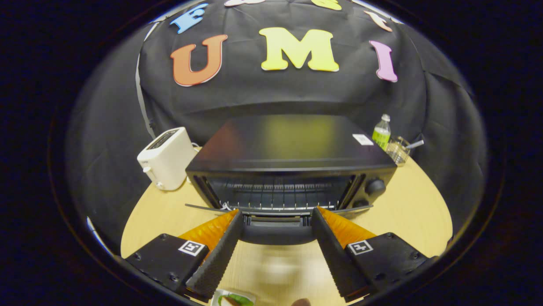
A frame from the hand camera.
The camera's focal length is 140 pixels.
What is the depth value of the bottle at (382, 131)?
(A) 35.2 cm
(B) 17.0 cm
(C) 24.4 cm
A

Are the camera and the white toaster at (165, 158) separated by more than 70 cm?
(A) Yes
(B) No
B

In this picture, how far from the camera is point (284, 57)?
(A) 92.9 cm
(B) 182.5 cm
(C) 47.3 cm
C

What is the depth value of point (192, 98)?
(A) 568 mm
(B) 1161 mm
A

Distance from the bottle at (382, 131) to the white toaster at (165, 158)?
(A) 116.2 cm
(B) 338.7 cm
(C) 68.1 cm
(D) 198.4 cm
C

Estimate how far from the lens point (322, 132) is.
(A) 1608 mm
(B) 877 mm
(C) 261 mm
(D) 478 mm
C

